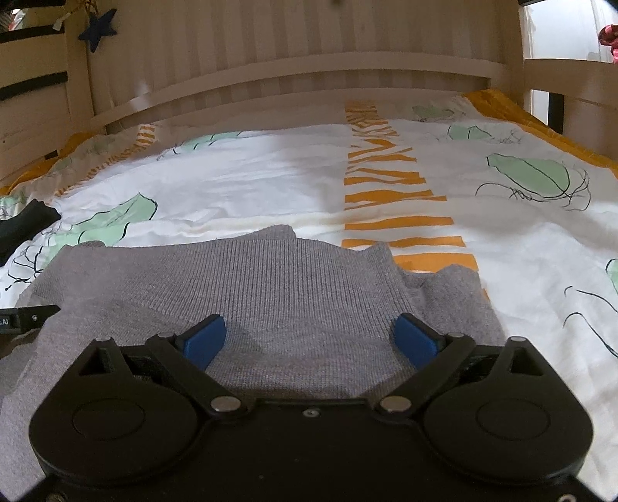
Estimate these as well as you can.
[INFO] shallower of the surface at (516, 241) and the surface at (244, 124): surface at (516, 241)
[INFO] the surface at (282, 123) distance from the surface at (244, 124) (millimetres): 131
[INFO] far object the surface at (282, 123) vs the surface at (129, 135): surface at (129, 135)
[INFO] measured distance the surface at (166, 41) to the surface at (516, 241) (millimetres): 1329
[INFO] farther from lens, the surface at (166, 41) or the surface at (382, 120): surface at (166, 41)
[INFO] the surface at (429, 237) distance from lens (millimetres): 212
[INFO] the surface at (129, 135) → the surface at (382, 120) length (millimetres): 982
